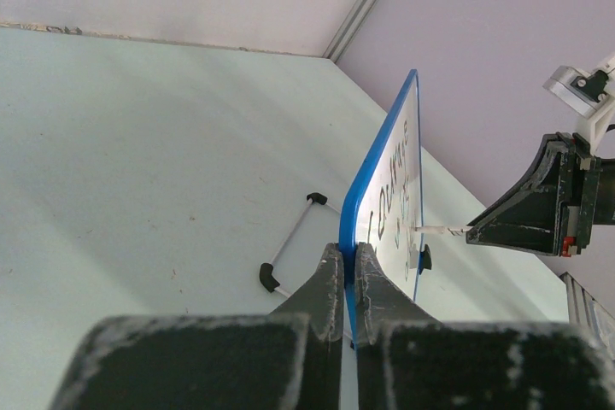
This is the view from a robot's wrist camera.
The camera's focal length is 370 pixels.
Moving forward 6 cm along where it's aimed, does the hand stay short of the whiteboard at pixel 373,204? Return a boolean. false
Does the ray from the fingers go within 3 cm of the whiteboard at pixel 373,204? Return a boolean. true
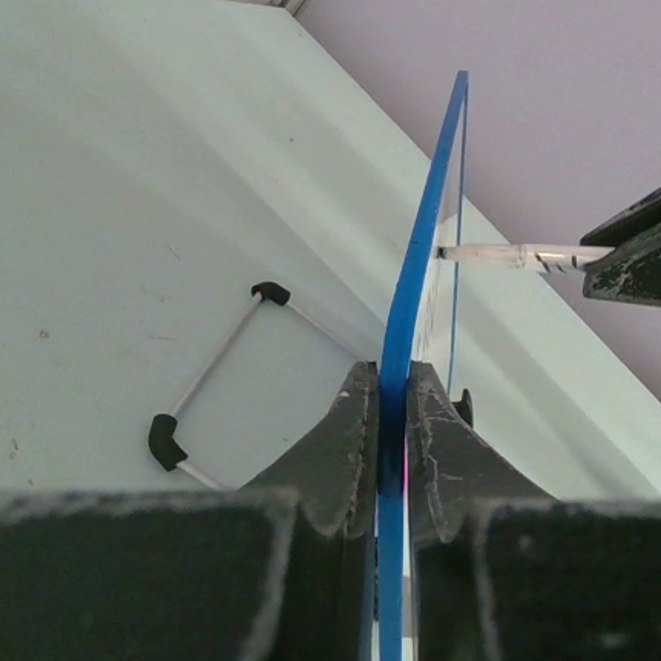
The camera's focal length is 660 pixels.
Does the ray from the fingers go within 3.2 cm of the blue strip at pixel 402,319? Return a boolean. true
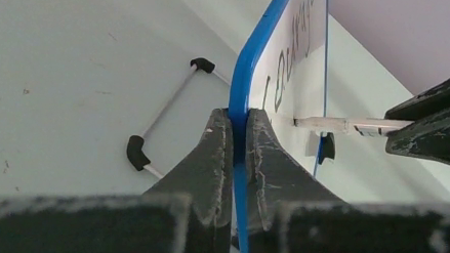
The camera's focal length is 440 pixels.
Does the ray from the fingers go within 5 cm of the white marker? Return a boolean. false
